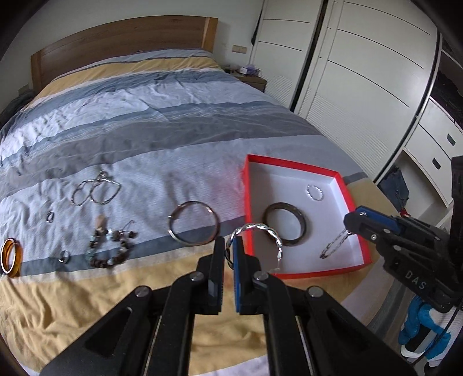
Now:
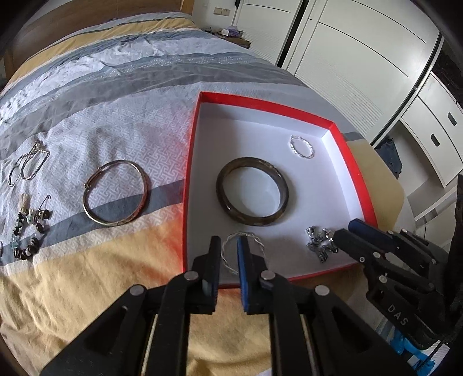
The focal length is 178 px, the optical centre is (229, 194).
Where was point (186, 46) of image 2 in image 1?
[216, 93]
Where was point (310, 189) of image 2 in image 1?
[320, 223]
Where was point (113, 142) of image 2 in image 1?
[185, 186]
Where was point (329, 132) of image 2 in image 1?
[334, 179]
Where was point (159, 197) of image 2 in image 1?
[226, 228]
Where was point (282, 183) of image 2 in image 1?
[302, 219]
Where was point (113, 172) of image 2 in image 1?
[189, 209]
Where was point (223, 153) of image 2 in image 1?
[264, 199]
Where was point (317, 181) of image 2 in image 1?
[326, 217]
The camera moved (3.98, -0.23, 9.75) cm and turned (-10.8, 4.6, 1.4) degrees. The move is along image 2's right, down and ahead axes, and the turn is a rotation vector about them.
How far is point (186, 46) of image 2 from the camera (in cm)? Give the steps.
Same point in image 1: (216, 93)
Lens distortion: too large to triangulate
Depth by eye ≈ 45.2 cm
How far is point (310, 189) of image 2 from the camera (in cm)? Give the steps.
Same point in image 1: (320, 223)
Lens distortion: too large to triangulate
Depth by eye ≈ 19.7 cm
